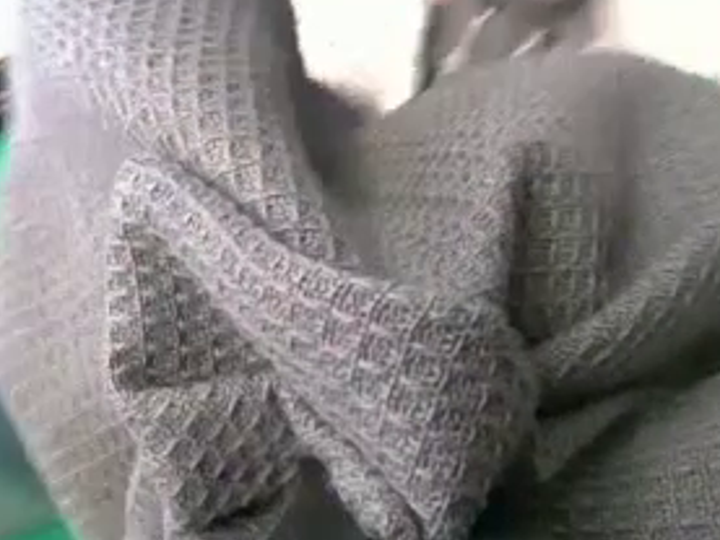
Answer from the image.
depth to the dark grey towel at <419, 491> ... 9 cm
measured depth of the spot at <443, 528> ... 8 cm
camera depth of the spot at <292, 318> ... 10 cm
